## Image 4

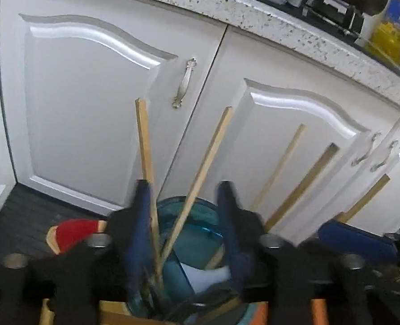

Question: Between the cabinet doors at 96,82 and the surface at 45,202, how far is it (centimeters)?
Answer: 52.5

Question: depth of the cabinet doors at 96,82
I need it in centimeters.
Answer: 49.4

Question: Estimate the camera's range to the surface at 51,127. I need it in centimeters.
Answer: 58.8

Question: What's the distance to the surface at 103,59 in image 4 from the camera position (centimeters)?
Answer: 45.8

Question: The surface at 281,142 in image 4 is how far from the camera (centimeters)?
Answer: 57.1

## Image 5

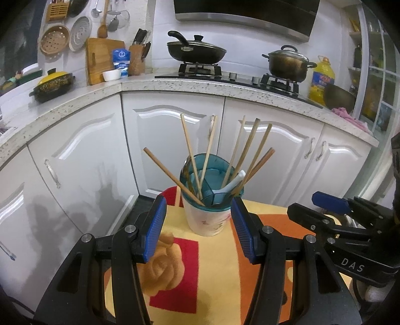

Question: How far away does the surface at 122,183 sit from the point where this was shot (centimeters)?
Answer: 74.9

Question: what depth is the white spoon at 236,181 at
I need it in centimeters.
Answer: 28.8

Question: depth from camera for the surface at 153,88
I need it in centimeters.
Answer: 52.4

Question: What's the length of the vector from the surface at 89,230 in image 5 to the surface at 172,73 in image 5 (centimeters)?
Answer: 84.2

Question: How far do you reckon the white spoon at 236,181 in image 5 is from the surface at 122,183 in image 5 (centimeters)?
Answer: 66.5

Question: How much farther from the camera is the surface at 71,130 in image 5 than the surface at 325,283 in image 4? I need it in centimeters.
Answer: 28.6

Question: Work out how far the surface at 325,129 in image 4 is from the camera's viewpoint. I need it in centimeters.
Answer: 53.8

